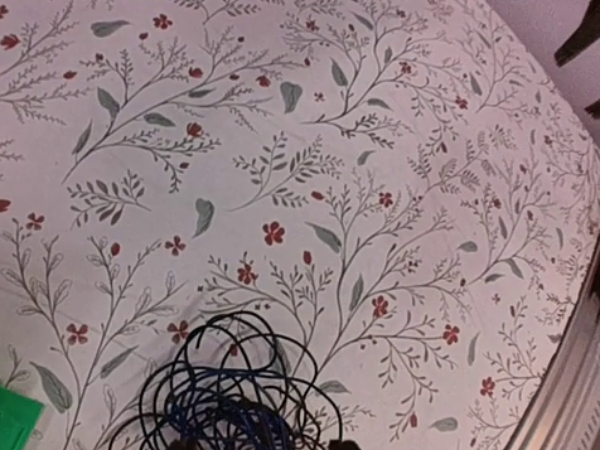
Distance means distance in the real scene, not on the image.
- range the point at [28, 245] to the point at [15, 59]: 14.9 cm
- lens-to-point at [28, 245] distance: 22.7 cm
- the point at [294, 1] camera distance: 38.7 cm
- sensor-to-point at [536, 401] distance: 35.1 cm
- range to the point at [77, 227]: 24.3 cm
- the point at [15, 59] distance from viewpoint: 25.8 cm
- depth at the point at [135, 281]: 24.8 cm
